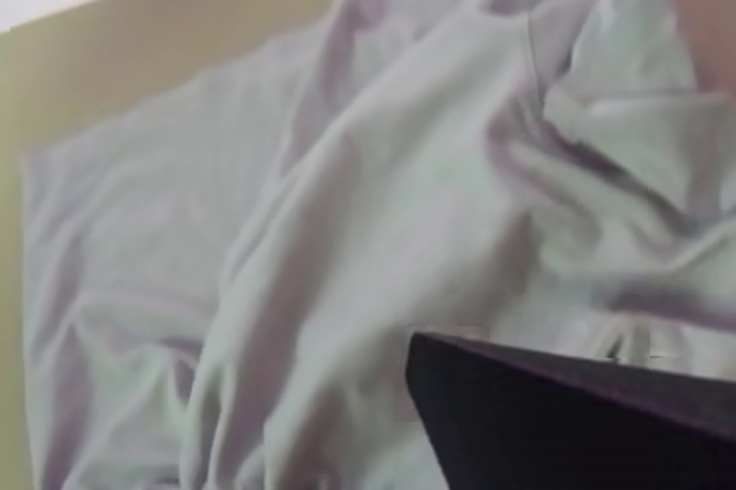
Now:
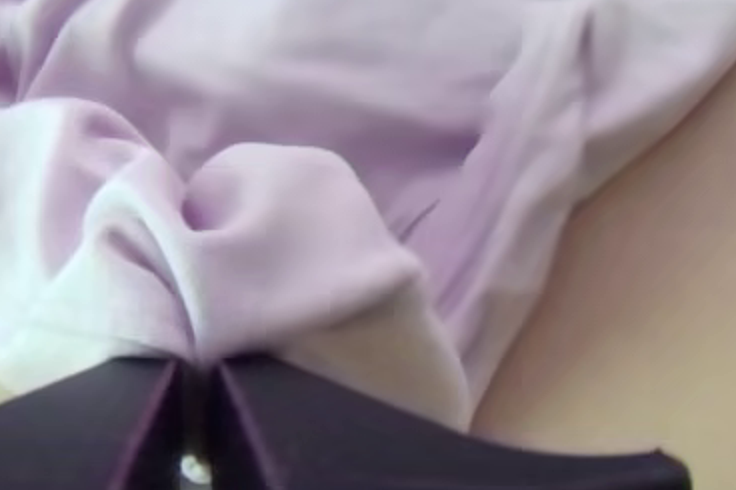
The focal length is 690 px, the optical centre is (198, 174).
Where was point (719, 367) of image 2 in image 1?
out of view
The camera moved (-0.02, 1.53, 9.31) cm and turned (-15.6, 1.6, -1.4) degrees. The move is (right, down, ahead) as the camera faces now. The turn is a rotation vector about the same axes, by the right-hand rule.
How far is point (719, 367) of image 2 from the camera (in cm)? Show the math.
Match in image 1: out of view, so can't triangulate
Depth by eye: about 17.2 cm
